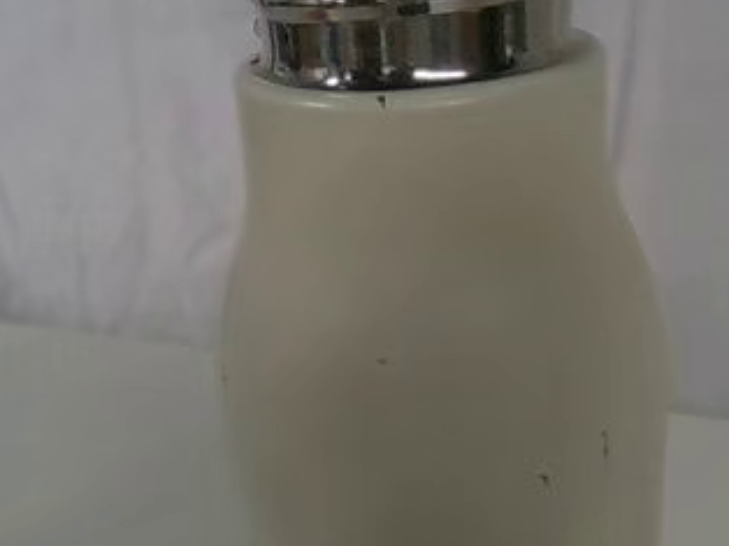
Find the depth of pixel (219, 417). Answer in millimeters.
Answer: 433 mm
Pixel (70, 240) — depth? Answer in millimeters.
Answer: 591 mm
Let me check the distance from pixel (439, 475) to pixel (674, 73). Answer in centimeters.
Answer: 32.5 cm
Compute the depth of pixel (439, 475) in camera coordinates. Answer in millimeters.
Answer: 119 mm
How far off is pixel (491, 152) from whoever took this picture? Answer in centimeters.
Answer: 10.9 cm
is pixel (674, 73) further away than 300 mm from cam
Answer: Yes
